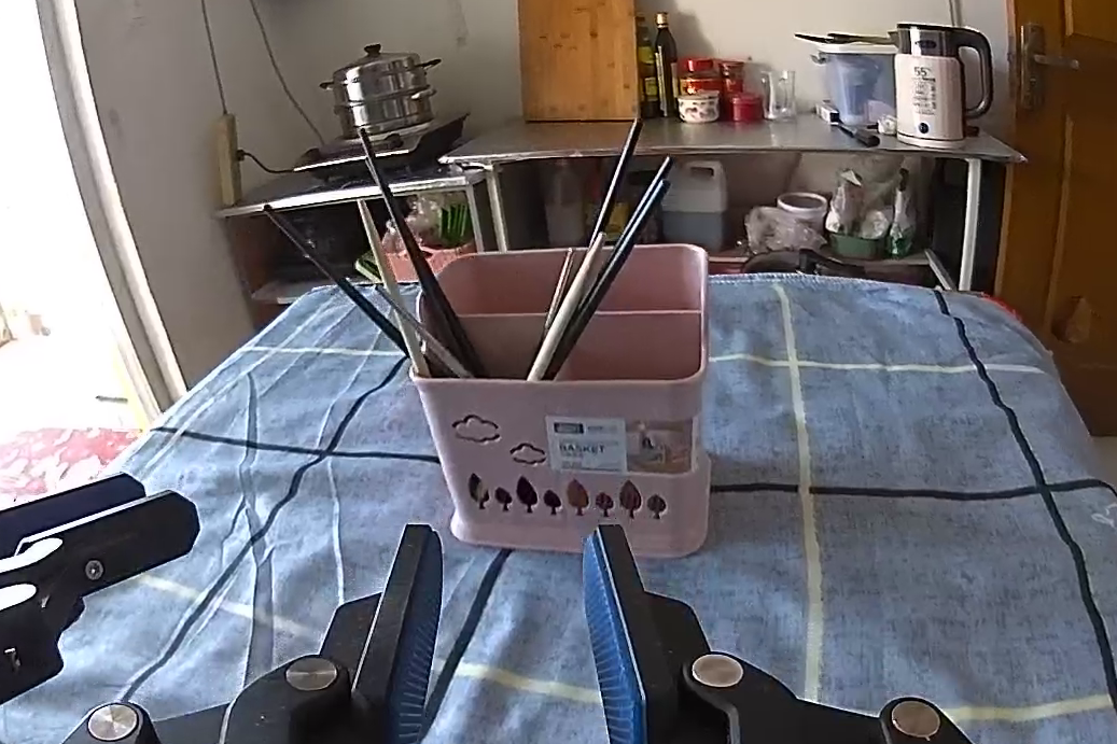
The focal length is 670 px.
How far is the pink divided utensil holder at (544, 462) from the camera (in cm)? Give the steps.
Real span ≈ 14.0 cm
Opposite edges: (422, 404), (703, 401)
Apparent span = √((703 - 422)² + (404 - 401)²) = 281 px
Depth = focal length × real span / apparent span = 670 × 14.0 / 281 = 33.4 cm
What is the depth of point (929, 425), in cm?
38.3
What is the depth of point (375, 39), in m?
1.708
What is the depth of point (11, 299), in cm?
320.2
